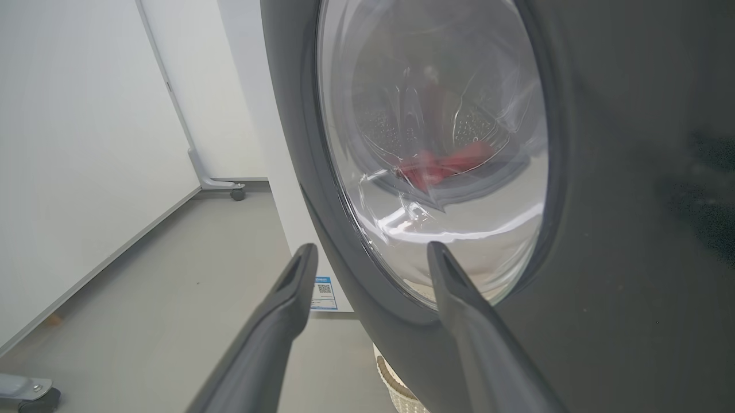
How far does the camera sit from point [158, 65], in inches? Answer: 37.0 in
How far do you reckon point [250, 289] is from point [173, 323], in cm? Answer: 15.4 cm
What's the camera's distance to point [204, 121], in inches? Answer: 40.3 in
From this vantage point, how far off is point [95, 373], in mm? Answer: 444 mm
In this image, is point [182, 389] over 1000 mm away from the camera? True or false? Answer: false
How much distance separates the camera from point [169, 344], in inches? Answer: 19.8 in
